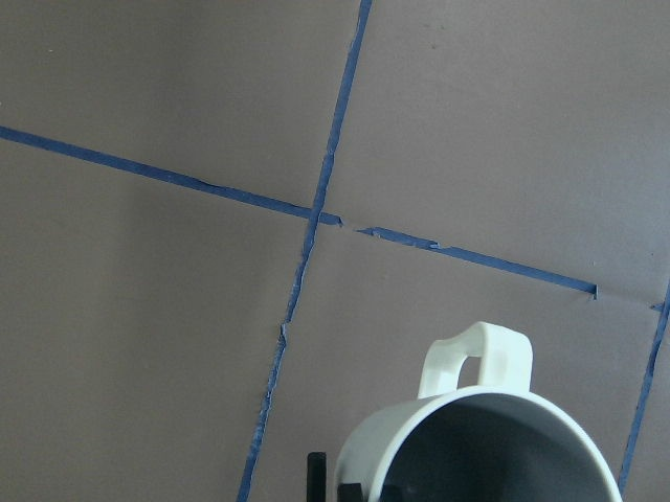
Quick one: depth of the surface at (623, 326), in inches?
20.3 inches.
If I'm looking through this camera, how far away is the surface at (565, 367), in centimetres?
50.5 centimetres.
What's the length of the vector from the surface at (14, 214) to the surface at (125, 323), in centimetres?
13.0 centimetres.
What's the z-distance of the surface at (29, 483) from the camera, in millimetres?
422 millimetres.
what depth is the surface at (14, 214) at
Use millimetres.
412 millimetres.
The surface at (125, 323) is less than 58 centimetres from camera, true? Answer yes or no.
Yes.
